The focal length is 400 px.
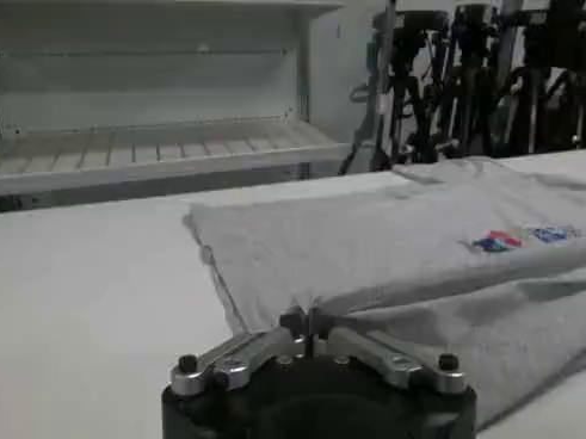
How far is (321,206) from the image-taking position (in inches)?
20.27

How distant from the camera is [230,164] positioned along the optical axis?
95.0 centimetres

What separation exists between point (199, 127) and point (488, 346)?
3.618 ft

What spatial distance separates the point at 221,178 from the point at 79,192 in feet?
1.42

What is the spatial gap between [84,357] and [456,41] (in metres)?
1.27

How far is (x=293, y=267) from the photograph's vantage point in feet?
1.25

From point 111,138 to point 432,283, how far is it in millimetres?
1003

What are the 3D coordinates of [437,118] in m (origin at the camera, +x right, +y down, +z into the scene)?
(0.465, -0.325, 1.287)

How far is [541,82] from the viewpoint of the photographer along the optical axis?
1.37m

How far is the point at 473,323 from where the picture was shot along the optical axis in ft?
0.98

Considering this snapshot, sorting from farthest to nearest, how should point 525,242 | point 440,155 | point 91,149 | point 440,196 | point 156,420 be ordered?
point 440,155 > point 91,149 > point 440,196 > point 525,242 > point 156,420

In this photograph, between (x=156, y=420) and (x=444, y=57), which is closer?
(x=156, y=420)

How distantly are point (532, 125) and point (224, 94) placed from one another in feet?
3.42

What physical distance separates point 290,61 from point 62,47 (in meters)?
0.65

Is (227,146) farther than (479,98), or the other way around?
(479,98)

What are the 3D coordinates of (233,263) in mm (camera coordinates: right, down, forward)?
(-59, 43, 387)

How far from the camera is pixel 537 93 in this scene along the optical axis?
4.483ft

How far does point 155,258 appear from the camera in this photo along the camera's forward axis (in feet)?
1.29

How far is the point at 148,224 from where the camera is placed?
462 mm

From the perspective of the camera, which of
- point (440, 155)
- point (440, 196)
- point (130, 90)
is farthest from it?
point (440, 155)

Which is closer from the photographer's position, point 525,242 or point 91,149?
point 525,242

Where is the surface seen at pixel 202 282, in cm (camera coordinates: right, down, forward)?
(-8.4, 5.8, 35.9)

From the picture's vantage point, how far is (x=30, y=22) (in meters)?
1.00
